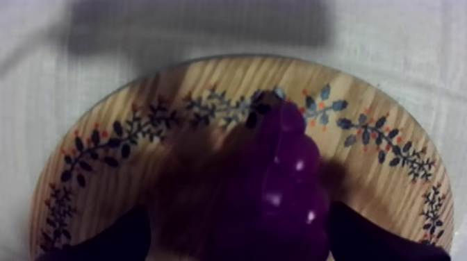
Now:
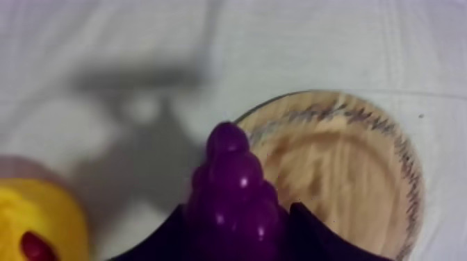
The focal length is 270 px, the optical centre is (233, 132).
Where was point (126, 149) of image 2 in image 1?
out of view
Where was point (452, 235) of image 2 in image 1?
out of view
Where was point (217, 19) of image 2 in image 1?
out of view
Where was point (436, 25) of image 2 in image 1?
out of view
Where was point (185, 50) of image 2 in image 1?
out of view
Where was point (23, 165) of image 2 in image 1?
out of view
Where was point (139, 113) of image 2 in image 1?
out of view
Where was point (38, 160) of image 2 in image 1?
out of view
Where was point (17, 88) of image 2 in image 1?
out of view
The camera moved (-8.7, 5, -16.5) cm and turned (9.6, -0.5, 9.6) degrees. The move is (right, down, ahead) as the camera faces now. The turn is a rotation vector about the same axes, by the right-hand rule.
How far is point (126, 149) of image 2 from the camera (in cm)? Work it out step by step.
In image 1: out of view, so can't triangulate
Depth ≈ 31.4 cm
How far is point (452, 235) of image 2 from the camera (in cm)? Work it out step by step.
In image 1: out of view, so can't triangulate
Depth ≈ 33.5 cm
